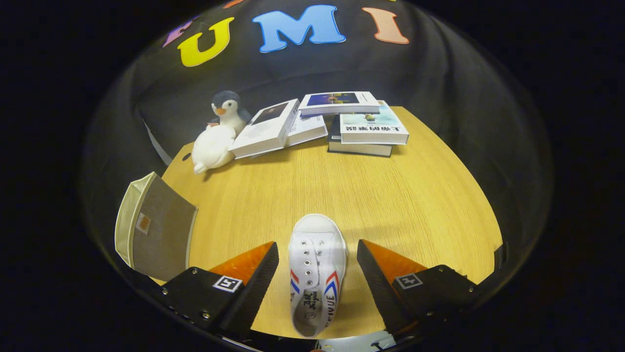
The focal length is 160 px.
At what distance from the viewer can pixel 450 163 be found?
1.055 feet

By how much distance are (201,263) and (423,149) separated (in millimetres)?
662

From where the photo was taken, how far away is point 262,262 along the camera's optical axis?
0.102 m

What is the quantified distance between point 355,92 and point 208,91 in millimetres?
687

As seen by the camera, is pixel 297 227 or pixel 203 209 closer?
pixel 297 227

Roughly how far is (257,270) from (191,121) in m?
0.968

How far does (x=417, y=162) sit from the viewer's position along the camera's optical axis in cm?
34.3

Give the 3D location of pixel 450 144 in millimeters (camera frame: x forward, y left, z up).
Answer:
(547, -636, 207)

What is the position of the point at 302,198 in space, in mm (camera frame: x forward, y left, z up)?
(333, 30, -39)

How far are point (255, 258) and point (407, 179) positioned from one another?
338 mm

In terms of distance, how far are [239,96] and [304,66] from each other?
334 mm

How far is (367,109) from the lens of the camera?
0.407 metres

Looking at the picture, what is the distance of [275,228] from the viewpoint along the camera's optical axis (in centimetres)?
29.8

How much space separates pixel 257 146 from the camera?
378mm

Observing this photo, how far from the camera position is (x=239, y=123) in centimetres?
48.3

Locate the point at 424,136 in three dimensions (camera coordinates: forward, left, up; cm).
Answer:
(40.5, -33.8, 16.7)

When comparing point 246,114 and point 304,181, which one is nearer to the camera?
point 304,181

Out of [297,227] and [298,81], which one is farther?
[298,81]

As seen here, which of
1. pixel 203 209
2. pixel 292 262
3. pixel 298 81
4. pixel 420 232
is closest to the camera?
pixel 292 262

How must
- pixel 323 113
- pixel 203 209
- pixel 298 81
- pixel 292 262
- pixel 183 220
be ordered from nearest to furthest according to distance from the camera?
pixel 292 262
pixel 183 220
pixel 203 209
pixel 323 113
pixel 298 81

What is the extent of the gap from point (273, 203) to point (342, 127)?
259 mm

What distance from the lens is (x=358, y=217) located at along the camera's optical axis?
0.285 metres

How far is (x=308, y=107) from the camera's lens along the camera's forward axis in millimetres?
433
